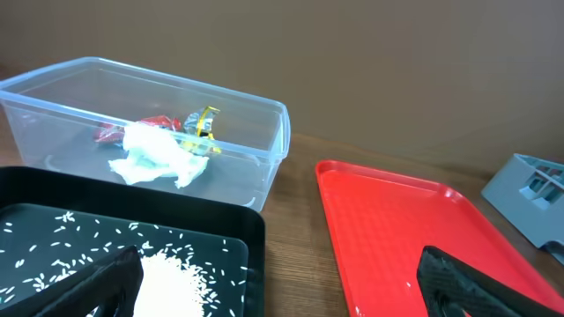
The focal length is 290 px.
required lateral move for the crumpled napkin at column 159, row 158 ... Left.
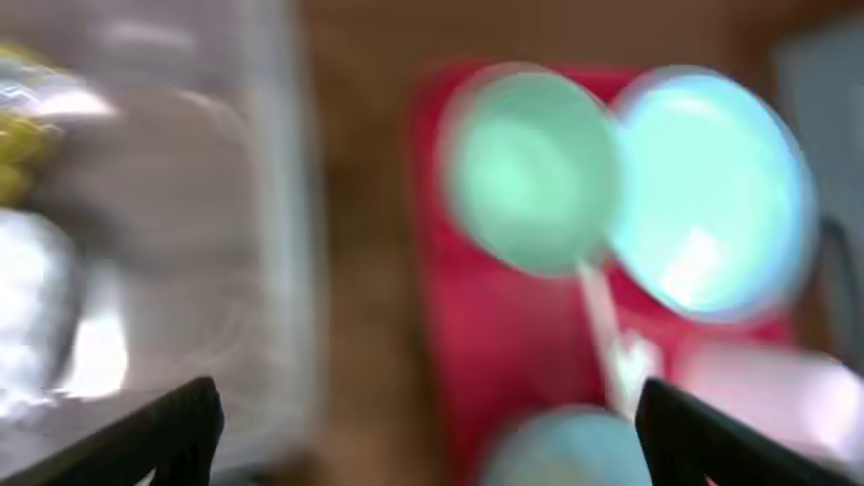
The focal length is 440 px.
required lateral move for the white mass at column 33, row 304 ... Left.
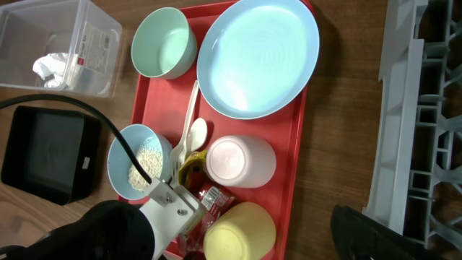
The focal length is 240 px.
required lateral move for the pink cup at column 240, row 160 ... Right.
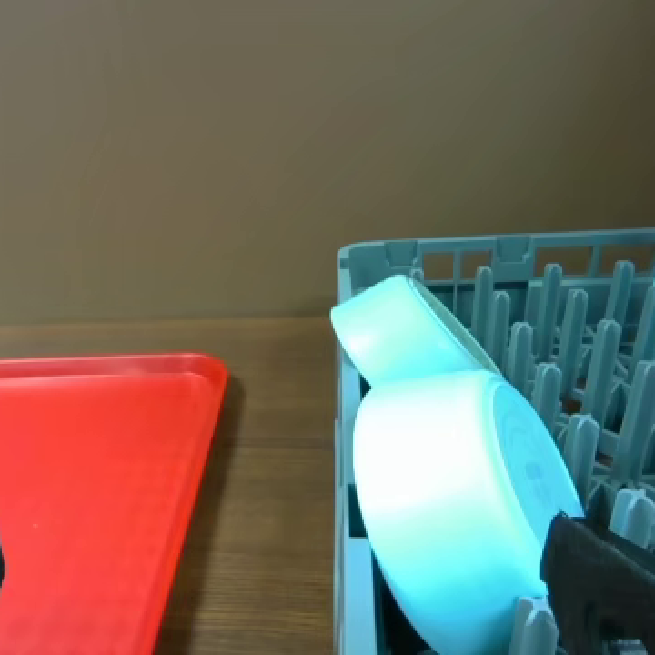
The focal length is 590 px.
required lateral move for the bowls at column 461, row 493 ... Right.
